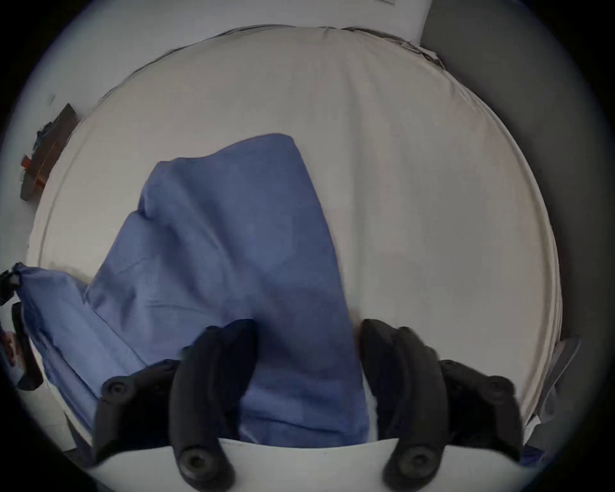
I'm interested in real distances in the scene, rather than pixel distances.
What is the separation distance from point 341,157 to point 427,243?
0.096 meters

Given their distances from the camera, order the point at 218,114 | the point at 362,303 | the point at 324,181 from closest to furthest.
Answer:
the point at 362,303
the point at 324,181
the point at 218,114

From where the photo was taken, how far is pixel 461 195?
0.134 metres

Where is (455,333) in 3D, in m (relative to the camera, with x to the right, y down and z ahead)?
(0.116, 0.068, 0.100)

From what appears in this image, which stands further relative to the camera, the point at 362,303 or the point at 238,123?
the point at 238,123

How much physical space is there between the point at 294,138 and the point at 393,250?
122 mm

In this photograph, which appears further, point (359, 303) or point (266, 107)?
point (266, 107)

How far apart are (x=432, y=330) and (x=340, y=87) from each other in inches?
10.80

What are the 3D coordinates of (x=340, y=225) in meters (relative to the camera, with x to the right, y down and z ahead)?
(0.022, -0.014, 0.120)

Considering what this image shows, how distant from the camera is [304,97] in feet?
0.528

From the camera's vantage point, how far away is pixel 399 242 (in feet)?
0.387

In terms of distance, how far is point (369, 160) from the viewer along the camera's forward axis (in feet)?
0.448

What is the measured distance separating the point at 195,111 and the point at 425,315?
31.2 centimetres

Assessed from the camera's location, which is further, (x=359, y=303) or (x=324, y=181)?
(x=324, y=181)

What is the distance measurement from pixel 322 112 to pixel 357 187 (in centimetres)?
9.7

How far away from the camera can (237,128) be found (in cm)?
14.4

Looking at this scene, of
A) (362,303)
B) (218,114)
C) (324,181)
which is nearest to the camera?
(362,303)

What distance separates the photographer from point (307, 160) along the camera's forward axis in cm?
13.5

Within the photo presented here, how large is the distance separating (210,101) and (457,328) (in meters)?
0.353

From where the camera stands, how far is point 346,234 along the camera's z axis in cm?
11.8

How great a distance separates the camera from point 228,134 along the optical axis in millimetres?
142

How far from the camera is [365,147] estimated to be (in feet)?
0.461

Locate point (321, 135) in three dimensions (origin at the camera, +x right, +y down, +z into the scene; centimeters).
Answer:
(1.2, -9.8, 14.2)
